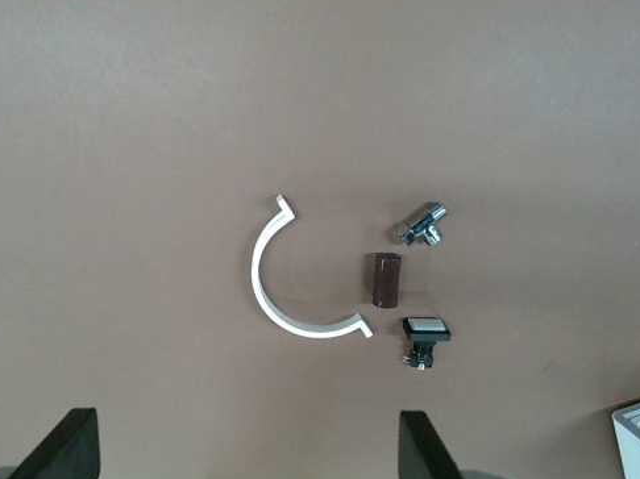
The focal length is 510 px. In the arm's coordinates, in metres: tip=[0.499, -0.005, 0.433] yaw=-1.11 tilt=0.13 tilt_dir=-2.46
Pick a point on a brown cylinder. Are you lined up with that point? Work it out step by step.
Brown cylinder: at (386, 274)
Going straight down, the gripper lands at: (260, 220)
Offset right in the image ~ 0.143 m
Offset up in the image ~ -0.063 m
Image right, in the arm's axes = (cos(yaw), sin(yaw)) = (cos(-1.11), sin(-1.11)) = (0.445, -0.896)
Image up, in the arm's axes = (-sin(yaw), cos(yaw)) = (0.896, 0.445)
Move = offset right * image right + offset up * image up = 0.143 * (0.445, -0.896) + (-0.063) * (0.896, 0.445) = (0.007, -0.156) m
Target = tip + move = (0.499, -0.005) + (0.007, -0.156) = (0.506, -0.161) m
Length of the move = sqrt(0.007**2 + (-0.156)**2) = 0.156 m
Lined up (within 0.02 m)? 0.156 >= 0.02, so no
